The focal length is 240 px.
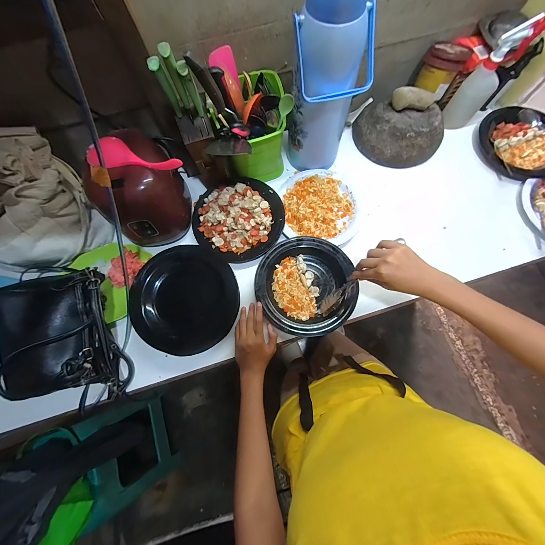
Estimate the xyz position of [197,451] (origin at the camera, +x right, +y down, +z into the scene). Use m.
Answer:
(-0.382, 0.906, 1.220)

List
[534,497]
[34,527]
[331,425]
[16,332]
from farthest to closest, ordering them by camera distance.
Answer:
[34,527] → [16,332] → [331,425] → [534,497]

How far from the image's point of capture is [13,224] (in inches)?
18.50

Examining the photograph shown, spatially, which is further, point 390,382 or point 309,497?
point 390,382

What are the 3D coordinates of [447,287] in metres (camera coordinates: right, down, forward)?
(0.266, 0.023, 0.367)

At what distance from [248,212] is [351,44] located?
36.3cm

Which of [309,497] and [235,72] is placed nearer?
[309,497]

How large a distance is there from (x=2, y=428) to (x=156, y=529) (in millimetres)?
1004

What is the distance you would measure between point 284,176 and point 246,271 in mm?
287

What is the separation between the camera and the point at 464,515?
0.165 m

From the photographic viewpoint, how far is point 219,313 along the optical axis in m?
0.519

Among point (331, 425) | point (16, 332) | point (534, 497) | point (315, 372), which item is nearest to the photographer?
point (534, 497)

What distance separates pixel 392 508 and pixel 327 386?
335mm

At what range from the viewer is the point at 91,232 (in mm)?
581

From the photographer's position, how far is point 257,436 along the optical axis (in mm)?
397

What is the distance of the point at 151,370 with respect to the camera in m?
0.526

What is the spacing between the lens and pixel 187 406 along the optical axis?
1.247 m

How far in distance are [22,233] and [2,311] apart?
6.19 inches

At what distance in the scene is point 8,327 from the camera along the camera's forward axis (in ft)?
1.450

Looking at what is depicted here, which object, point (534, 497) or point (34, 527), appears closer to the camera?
point (534, 497)

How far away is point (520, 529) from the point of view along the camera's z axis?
0.150 m

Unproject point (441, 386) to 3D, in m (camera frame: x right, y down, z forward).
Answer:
(0.885, 0.597, 1.259)

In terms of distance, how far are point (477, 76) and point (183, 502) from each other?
1852mm
